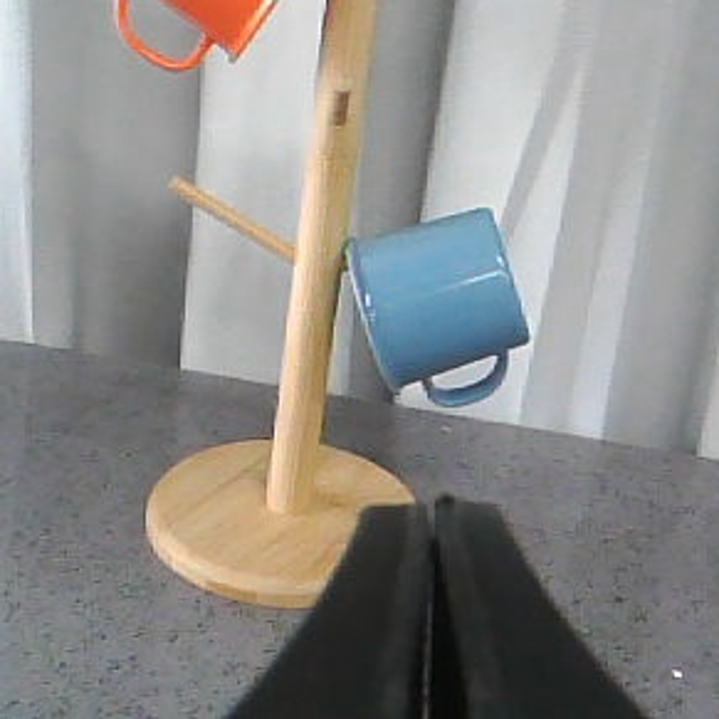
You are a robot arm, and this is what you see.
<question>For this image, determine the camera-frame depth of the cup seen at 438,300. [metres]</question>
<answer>0.518 m</answer>
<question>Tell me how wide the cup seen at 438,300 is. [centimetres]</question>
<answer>6.9 cm</answer>
